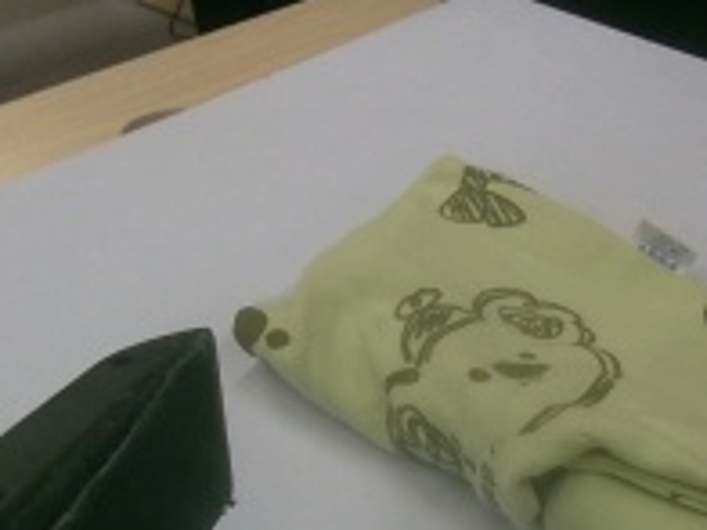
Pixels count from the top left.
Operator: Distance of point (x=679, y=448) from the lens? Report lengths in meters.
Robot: Estimated at 0.180 m.
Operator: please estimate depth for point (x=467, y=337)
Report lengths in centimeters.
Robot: About 22.6 cm from the camera.
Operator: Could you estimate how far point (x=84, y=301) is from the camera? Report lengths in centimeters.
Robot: Looks like 29.3 cm.
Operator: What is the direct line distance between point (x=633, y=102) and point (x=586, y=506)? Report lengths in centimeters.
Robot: Around 28.7 cm.
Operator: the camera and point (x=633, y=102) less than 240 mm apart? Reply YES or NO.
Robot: NO
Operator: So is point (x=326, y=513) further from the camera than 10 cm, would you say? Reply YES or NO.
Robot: YES
